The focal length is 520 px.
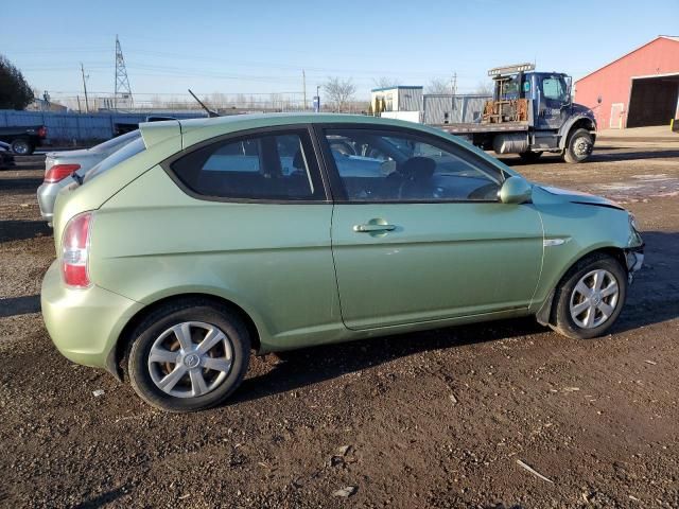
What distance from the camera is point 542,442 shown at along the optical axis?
276 centimetres

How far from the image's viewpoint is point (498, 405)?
3111 millimetres

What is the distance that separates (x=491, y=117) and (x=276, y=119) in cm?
1759

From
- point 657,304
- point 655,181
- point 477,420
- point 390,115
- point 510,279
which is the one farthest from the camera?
point 390,115

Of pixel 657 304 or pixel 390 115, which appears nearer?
pixel 657 304

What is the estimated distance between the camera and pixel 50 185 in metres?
6.11

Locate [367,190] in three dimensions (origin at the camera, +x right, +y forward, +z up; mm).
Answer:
(178, 3293, 407)

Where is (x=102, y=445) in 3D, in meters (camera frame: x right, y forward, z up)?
(-1.26, 2.77, -1.02)

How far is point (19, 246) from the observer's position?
675 centimetres

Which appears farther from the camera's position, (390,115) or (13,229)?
(390,115)

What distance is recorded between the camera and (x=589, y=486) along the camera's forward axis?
244 cm

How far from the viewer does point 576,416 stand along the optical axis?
3002 millimetres

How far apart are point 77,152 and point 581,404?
20.4 ft

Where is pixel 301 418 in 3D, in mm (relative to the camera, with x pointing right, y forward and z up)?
(-218, 3010, -950)

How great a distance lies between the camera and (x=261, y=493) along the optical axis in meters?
2.41

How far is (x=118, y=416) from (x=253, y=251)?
1251 mm

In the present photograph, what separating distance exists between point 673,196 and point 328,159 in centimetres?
996

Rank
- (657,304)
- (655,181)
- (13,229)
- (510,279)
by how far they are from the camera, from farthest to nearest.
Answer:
1. (655,181)
2. (13,229)
3. (657,304)
4. (510,279)

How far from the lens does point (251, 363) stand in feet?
12.1

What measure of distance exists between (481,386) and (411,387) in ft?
1.48

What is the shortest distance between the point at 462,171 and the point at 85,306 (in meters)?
2.53

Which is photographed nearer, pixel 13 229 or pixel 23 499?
pixel 23 499

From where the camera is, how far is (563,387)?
130 inches
